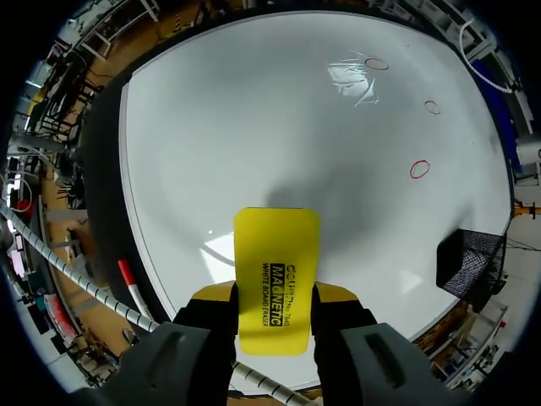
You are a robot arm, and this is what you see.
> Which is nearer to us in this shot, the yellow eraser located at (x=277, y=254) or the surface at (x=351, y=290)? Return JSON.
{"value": "yellow eraser located at (x=277, y=254)"}
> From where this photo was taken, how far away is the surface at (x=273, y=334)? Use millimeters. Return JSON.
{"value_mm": 87}
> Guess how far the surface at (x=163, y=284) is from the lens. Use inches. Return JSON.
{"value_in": 6.7}
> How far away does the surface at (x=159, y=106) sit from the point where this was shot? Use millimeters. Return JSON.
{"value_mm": 166}
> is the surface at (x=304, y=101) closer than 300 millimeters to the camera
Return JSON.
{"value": true}
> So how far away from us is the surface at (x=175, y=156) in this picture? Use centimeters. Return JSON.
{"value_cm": 16.6}
